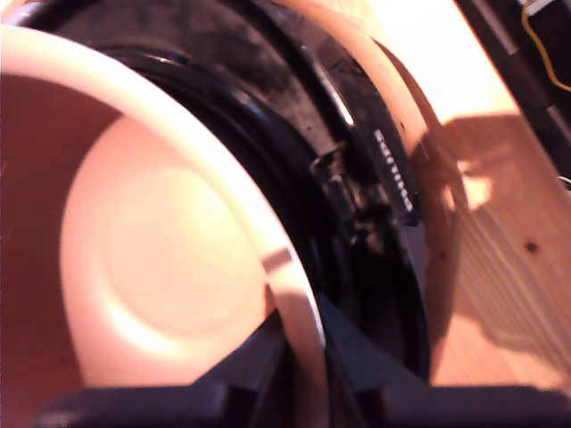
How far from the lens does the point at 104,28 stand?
0.477ft

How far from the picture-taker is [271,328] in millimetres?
105

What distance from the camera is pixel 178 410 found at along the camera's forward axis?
0.06 meters

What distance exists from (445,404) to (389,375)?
0.03 metres

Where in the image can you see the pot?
[170,259]

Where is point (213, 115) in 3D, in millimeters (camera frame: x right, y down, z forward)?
(-25, -33, 136)

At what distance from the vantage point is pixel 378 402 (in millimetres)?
59

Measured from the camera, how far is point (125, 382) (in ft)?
0.53

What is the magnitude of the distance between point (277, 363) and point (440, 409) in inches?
1.76

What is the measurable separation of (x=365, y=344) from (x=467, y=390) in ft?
0.13

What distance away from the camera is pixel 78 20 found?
0.490 feet

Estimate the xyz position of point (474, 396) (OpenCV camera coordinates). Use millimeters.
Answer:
(25, 25, 55)

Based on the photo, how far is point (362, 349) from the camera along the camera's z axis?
0.09 metres

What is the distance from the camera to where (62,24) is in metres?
0.15

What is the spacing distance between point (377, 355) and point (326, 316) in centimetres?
2.3
